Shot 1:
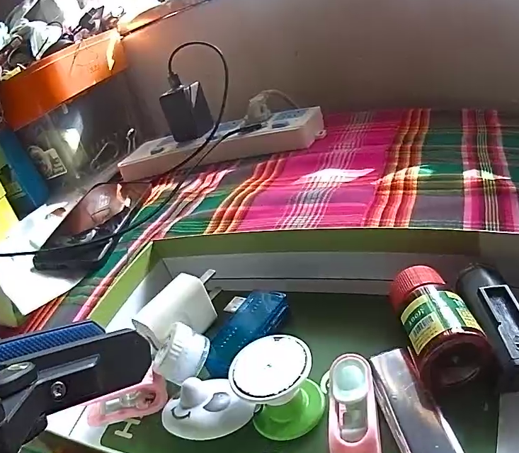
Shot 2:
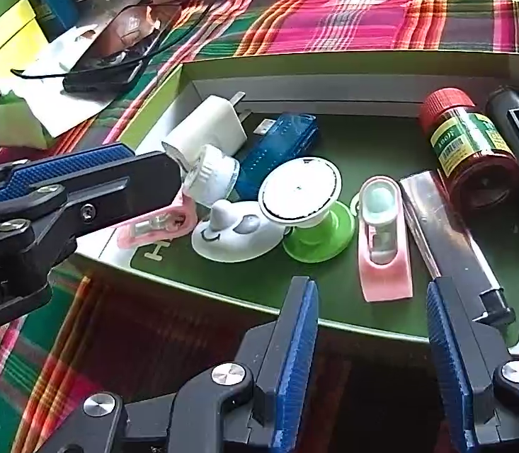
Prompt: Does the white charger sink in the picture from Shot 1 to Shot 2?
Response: no

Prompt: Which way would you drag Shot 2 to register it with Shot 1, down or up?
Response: down

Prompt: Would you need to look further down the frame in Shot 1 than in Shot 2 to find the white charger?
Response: yes

